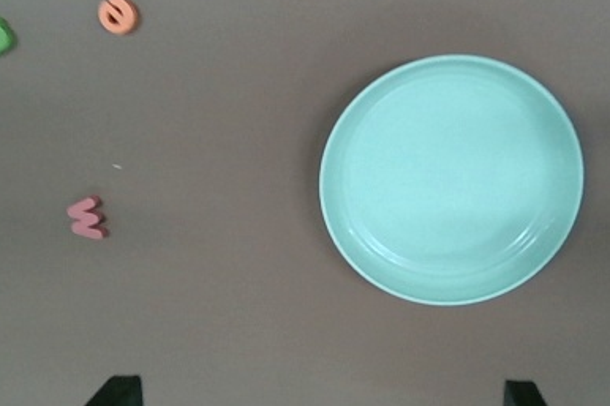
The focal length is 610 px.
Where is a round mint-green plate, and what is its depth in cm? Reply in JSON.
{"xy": [451, 172], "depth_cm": 47.8}
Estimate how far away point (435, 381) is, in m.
0.54
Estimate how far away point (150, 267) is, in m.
0.51
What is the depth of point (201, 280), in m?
0.52
